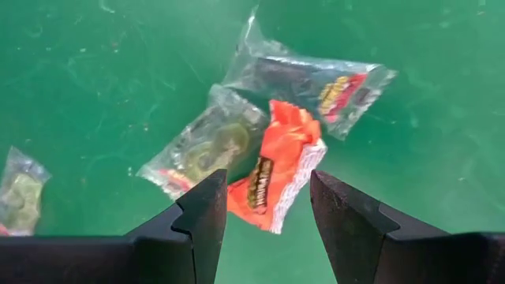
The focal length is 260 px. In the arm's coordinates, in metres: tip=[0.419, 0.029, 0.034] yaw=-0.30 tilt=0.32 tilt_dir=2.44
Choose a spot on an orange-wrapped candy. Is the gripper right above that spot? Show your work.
Orange-wrapped candy: pixel (262, 194)
Where the gripper would land: (281, 176)
Offset right in the picture ≈ -0.009 m
Offset up in the picture ≈ -0.010 m
Picture right, in the arm's axes = (cos(yaw), sin(yaw)) = (cos(-0.30), sin(-0.30)) = (0.955, -0.296)
Picture up, in the arm's axes = (-sin(yaw), cos(yaw)) = (0.296, 0.955)
Move = offset right × picture right + offset up × picture up = -0.009 × (0.955, -0.296) + (-0.010) × (0.296, 0.955) = (-0.012, -0.007) m
New position = tip + move = (0.419, 0.029) + (-0.012, -0.007) = (0.407, 0.022) m
Length of the move = √((-0.012)² + (-0.007)²) = 0.014 m
Lined up (within 0.02 m)? 0.014 < 0.02, so yes
